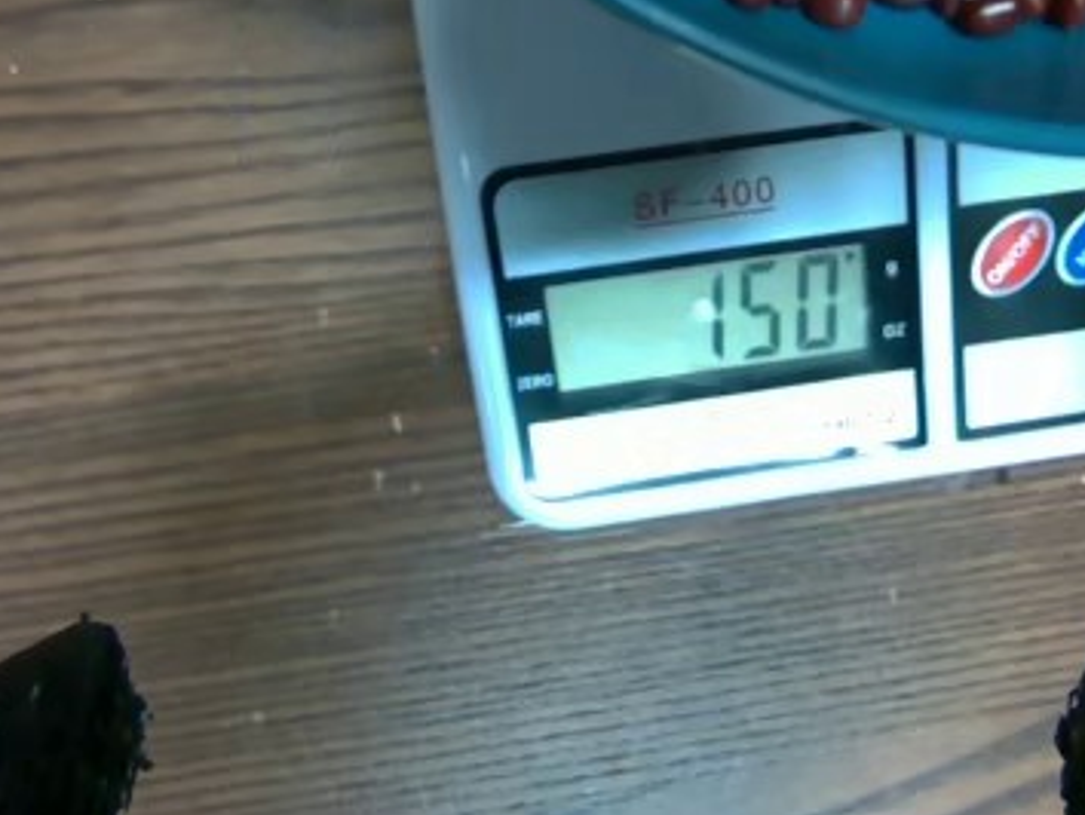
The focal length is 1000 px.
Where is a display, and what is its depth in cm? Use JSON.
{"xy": [767, 310], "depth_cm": 16.2}
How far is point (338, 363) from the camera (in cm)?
17.6
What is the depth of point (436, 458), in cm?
18.0
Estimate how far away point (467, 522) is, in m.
0.182
